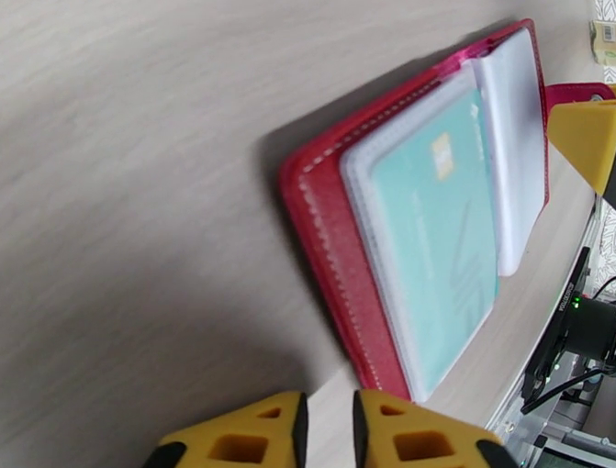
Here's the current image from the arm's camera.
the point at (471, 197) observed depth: 108 mm
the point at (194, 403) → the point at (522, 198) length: 142 mm
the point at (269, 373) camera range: 84 mm
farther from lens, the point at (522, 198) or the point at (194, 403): The point at (522, 198)
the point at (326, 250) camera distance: 77 mm
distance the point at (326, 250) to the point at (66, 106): 55 mm
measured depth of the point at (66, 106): 46 mm
